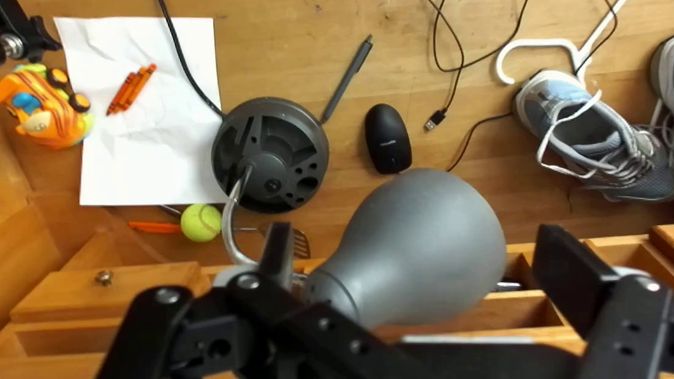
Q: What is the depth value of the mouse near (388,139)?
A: About 64.1 centimeters.
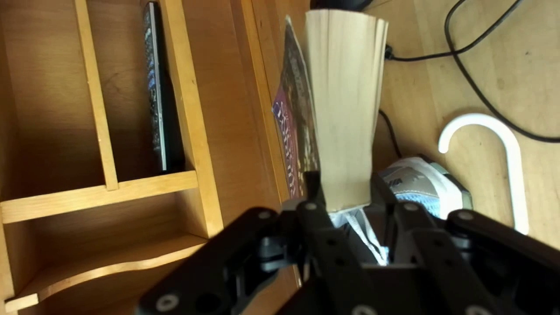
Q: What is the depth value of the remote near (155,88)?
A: About 35.9 centimeters.
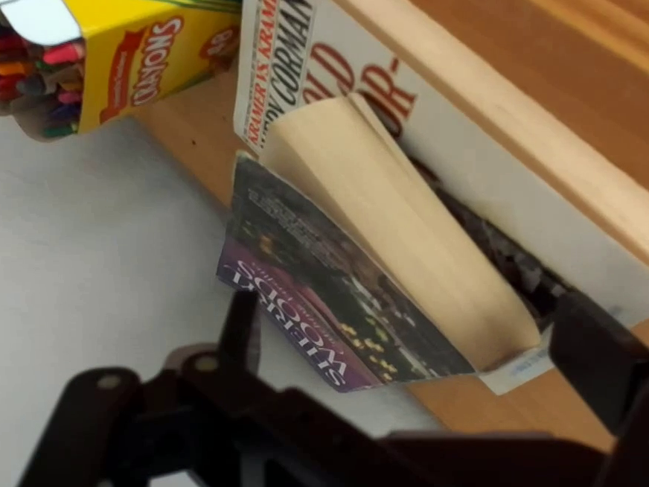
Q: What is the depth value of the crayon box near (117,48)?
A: About 19.9 centimeters.
